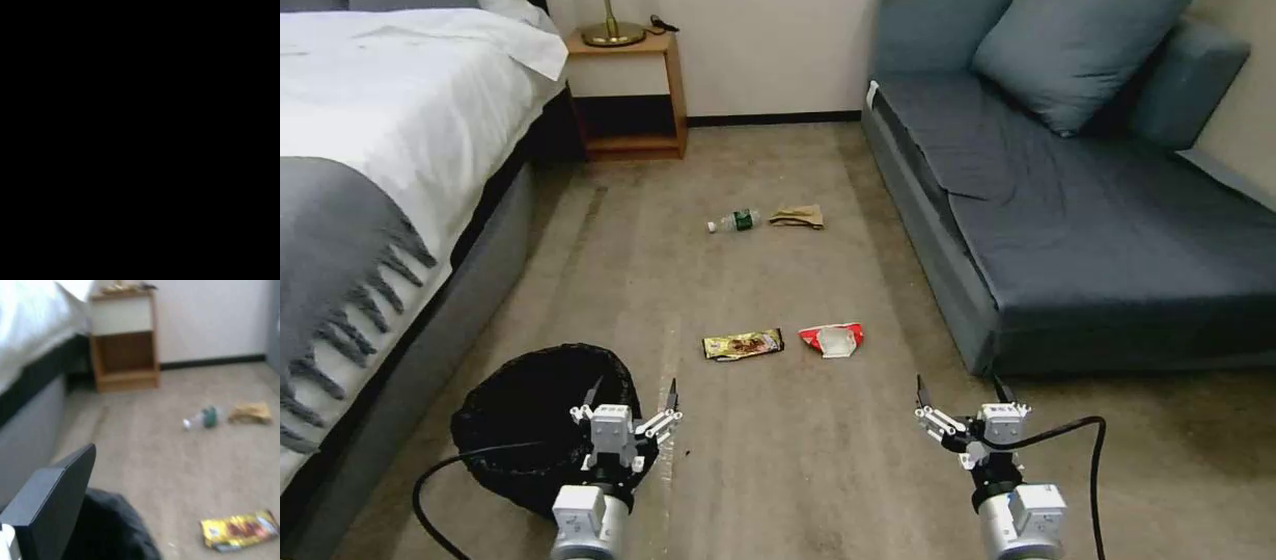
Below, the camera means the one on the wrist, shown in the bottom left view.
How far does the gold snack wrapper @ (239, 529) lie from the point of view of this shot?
24.1 in
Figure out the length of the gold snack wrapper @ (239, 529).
8.1 in
